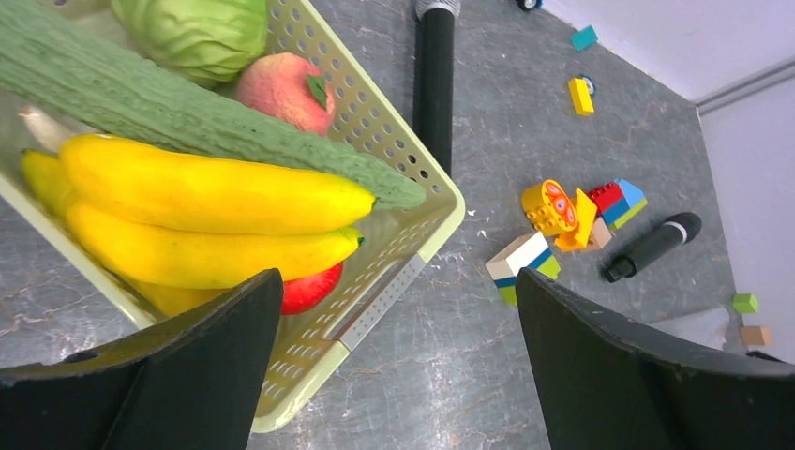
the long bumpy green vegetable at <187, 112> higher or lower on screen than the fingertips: higher
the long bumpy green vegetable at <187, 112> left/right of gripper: left
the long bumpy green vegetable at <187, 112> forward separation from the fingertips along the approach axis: 99 millimetres
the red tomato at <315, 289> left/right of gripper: left
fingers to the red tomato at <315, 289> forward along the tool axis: 48 millimetres
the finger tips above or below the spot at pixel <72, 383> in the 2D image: above
